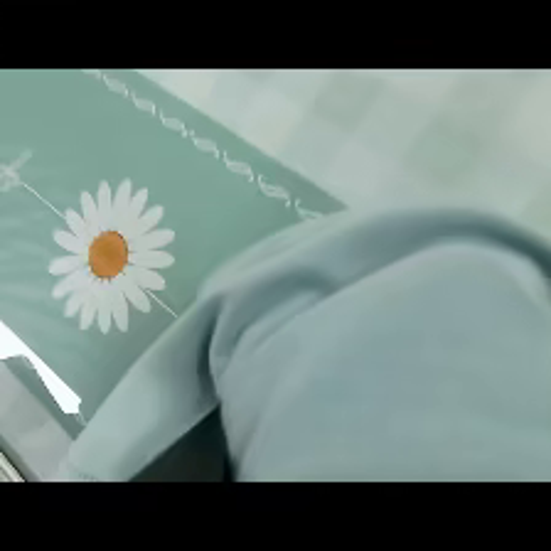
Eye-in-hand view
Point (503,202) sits 32.8 cm from the camera.
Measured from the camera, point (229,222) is 40.3 cm away.
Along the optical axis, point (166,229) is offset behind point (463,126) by 8.3 cm.
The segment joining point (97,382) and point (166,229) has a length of 13.1 cm.
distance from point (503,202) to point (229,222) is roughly 17.6 cm
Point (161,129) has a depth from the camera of 43.5 cm.
